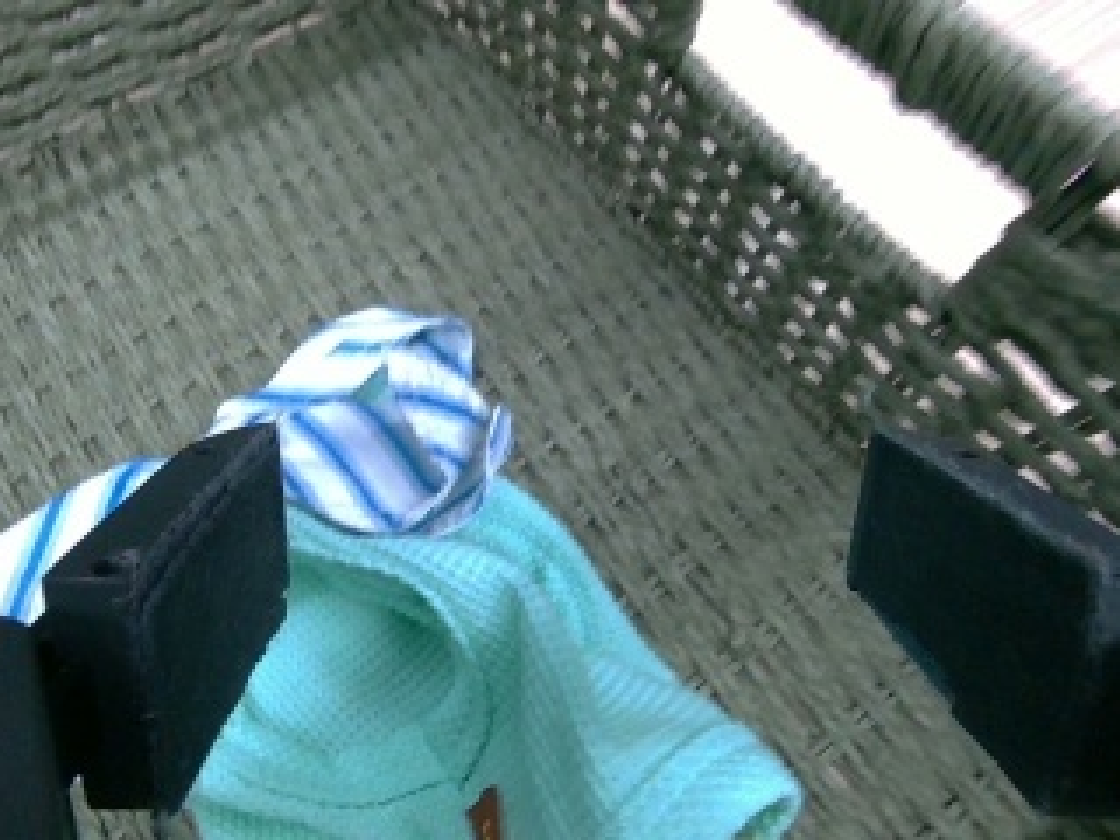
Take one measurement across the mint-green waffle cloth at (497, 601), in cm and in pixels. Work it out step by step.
Real span ~ 7.0 cm
Edge pixels: (497, 484), (497, 796)
Span in the image = 796 - 484 = 312 px
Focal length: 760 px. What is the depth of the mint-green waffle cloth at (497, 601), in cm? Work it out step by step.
Depth = focal length * real span / span in the image = 760 * 7.0 / 312 = 17.1 cm
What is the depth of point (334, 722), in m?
0.17
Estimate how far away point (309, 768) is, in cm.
17.3
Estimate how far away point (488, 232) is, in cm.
24.2
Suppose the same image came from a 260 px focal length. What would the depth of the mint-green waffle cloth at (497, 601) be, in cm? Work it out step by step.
Depth = focal length * real span / span in the image = 260 * 7.0 / 312 = 5.8 cm
